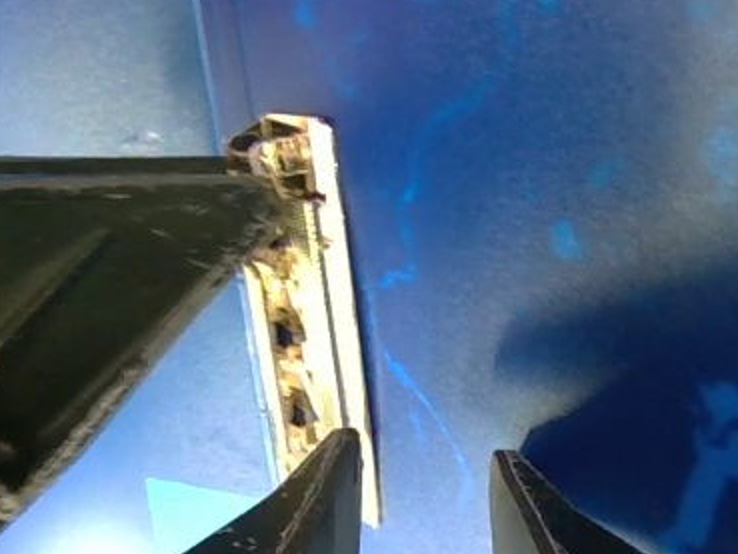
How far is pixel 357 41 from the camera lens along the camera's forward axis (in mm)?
154

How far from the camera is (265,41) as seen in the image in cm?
18.1

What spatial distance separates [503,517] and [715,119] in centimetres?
6.9

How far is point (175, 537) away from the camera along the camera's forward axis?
0.32 meters

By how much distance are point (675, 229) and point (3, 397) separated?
0.417 feet

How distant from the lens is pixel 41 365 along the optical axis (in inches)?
6.20

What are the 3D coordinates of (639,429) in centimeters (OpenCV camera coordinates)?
(4.2, 2.4, 11.9)

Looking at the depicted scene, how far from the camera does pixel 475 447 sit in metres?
0.15

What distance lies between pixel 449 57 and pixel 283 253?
6.7 centimetres

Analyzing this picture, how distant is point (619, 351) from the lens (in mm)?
119

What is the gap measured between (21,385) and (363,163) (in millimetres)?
80

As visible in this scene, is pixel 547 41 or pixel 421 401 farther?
pixel 421 401

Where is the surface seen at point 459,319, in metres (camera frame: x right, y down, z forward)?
(0.017, 0.008, 0.149)

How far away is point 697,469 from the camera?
11.1 centimetres

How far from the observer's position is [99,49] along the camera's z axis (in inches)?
10.23

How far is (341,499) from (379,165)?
0.07m

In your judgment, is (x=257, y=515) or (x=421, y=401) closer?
(x=257, y=515)

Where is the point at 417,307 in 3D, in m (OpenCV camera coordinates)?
(0.010, 0.006, 0.159)

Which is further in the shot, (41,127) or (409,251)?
(41,127)

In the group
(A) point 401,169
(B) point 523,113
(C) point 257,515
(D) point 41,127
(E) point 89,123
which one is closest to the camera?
(C) point 257,515

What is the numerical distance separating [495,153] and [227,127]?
0.316ft

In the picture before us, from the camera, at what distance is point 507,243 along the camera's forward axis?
0.13 meters

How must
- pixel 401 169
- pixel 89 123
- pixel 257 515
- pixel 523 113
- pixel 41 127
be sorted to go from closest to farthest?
pixel 257 515
pixel 523 113
pixel 401 169
pixel 89 123
pixel 41 127
